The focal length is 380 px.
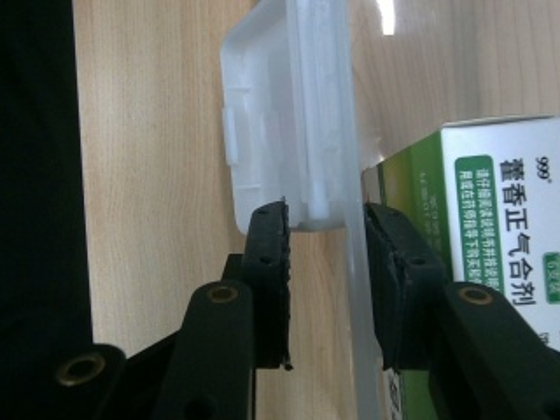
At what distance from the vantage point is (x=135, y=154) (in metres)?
0.18

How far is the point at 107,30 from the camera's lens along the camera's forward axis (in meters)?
0.18

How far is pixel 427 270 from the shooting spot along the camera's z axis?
7.0cm

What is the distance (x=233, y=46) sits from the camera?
12.9cm

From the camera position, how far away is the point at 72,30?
0.613 feet

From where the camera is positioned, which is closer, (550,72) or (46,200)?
(550,72)

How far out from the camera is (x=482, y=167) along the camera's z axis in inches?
3.42

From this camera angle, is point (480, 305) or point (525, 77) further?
point (525, 77)

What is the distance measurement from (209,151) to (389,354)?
132mm

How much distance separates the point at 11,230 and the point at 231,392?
0.24 meters

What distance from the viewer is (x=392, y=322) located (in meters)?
0.08

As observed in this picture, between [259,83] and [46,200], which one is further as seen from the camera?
[46,200]

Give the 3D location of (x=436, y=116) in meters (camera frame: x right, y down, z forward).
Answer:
(0.075, -0.045, 0.180)

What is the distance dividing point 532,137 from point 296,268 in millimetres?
117

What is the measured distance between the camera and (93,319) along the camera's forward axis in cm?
18.6

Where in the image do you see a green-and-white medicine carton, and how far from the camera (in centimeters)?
[499, 237], 8.6 centimeters

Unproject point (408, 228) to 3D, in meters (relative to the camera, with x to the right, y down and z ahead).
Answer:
(0.029, 0.004, 0.084)

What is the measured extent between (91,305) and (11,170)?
11.3 centimetres
